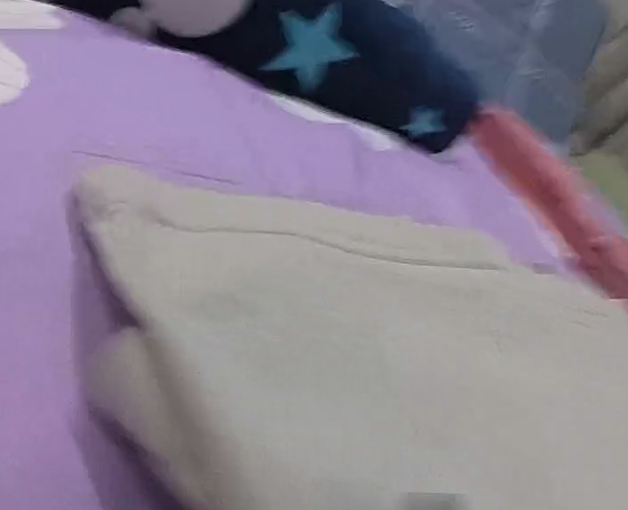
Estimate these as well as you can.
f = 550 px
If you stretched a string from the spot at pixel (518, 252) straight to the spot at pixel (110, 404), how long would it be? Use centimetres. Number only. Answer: 27.8
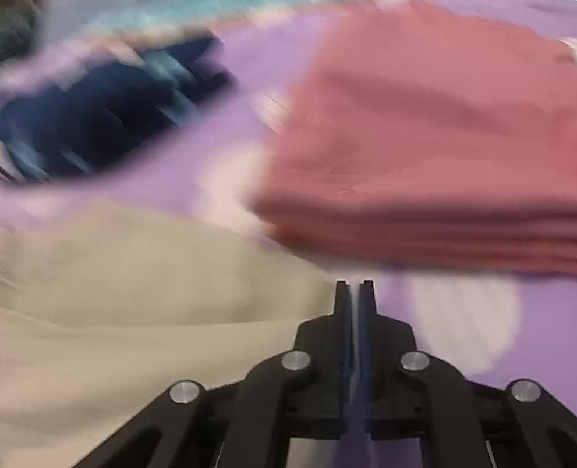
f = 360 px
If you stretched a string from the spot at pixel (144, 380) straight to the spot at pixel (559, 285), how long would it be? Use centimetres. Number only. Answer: 19.4
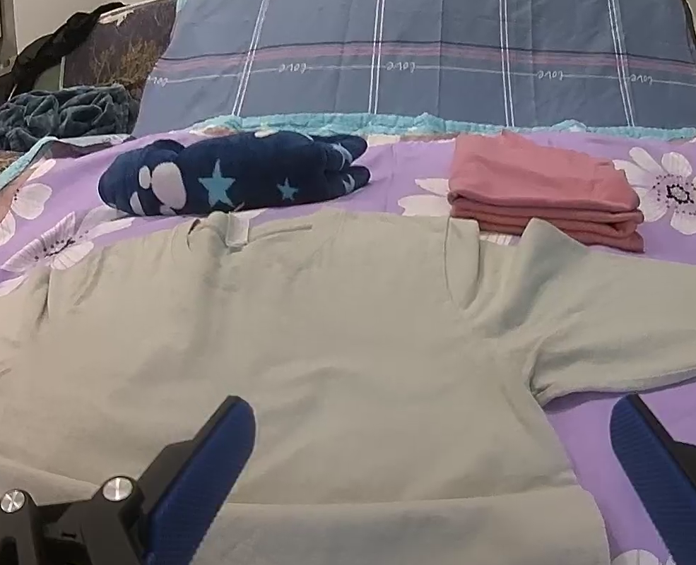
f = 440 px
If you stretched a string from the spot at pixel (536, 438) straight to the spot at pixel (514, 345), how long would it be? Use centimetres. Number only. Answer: 7.6
